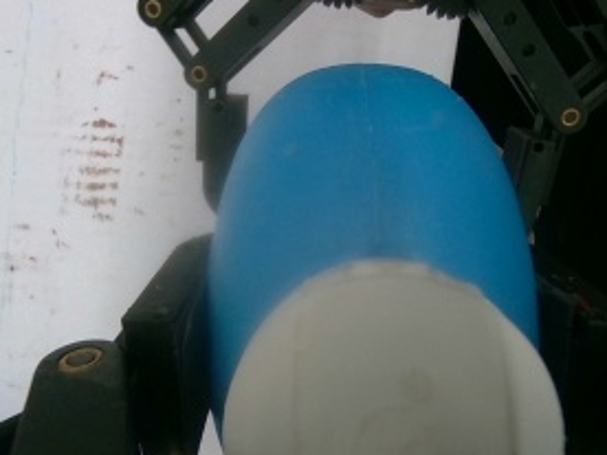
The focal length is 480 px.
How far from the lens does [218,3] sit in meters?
0.338

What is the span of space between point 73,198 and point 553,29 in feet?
1.048

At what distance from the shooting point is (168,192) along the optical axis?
0.344 m

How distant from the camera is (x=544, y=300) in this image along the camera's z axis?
0.078 m

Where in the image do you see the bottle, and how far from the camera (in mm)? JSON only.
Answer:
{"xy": [370, 192], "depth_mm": 66}

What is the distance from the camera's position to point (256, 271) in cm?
6.9

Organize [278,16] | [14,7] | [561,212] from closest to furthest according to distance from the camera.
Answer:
1. [278,16]
2. [14,7]
3. [561,212]

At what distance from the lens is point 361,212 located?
0.212 ft

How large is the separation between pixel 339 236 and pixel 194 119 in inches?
11.83

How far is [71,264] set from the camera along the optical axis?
348 mm

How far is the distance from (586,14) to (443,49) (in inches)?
8.52

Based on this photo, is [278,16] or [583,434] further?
[278,16]

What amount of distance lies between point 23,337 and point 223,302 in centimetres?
34.6

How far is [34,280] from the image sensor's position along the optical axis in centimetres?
34.9

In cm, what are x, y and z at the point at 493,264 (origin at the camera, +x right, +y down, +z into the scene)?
(2.7, 0.5, 6.7)

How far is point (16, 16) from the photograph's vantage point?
1.121 ft

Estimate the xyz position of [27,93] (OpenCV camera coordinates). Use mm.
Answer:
(-198, -96, 344)

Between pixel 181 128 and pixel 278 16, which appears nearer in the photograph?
pixel 278 16
